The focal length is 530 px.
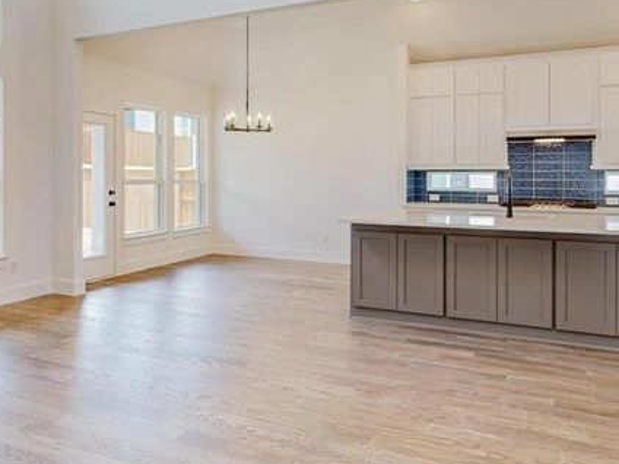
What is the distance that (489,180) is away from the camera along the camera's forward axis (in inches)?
272

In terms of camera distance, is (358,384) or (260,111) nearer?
(358,384)

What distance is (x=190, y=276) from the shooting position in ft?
22.4

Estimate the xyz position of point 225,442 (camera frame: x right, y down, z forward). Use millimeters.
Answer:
(-408, 992, 2659)

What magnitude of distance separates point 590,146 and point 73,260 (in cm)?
600

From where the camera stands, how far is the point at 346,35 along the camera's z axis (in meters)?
6.79

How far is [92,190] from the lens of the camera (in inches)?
262

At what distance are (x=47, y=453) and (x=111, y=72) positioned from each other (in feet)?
17.0

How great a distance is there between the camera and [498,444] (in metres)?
2.69

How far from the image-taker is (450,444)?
268cm

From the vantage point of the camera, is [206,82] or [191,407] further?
[206,82]

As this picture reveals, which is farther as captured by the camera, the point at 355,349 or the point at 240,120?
the point at 240,120

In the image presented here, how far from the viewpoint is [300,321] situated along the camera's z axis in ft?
15.7

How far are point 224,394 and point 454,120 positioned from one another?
4814 mm

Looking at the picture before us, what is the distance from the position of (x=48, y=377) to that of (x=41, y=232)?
2670mm

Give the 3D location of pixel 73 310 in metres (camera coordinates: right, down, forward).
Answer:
(-2.27, 0.72, 5.14)

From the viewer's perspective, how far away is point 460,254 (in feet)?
14.9

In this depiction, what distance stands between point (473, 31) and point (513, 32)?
0.44 metres

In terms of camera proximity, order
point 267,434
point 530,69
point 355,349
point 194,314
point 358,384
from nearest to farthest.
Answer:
1. point 267,434
2. point 358,384
3. point 355,349
4. point 194,314
5. point 530,69

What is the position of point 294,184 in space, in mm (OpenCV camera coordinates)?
(-247, -760, 8071)

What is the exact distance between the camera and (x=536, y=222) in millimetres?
4404

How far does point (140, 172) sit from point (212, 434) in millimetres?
5338

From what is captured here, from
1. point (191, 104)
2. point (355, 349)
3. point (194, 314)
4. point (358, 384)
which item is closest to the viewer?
point (358, 384)
